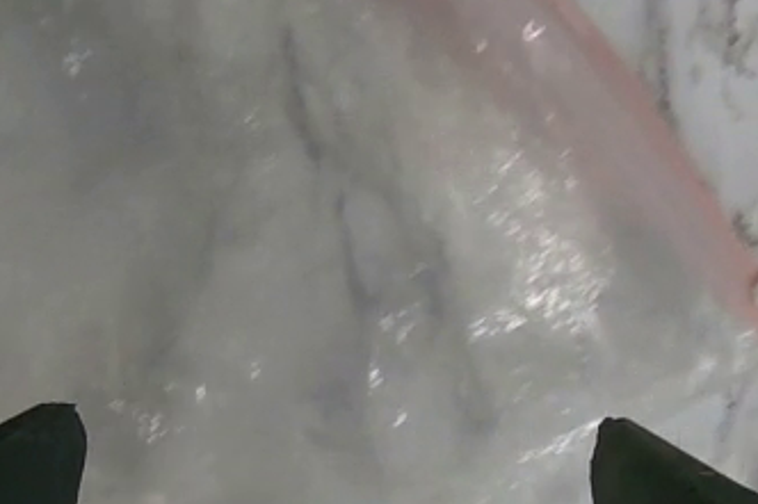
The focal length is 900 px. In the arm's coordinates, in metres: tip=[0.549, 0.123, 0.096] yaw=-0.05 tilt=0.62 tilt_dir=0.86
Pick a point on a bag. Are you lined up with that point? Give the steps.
Bag: pixel (160, 106)
Spot straight below the gripper: (215, 298)
Offset right in the image ≈ -0.008 m
Offset up in the image ≈ 0.046 m
Image right, in the arm's axes = (cos(yaw), sin(yaw)) = (cos(-0.05), sin(-0.05)) = (0.999, -0.050)
Image up, in the arm's axes = (-sin(yaw), cos(yaw)) = (0.050, 0.999)
Move = offset right × image right + offset up × image up = -0.008 × (0.999, -0.050) + 0.046 × (0.050, 0.999) = (-0.006, 0.046) m
Target = tip + move = (0.549, 0.123) + (-0.006, 0.046) = (0.543, 0.169) m
Length of the move = √((-0.006)² + 0.046²) = 0.046 m
Lined up (within 0.02 m)? 0.046 ≥ 0.02, so no
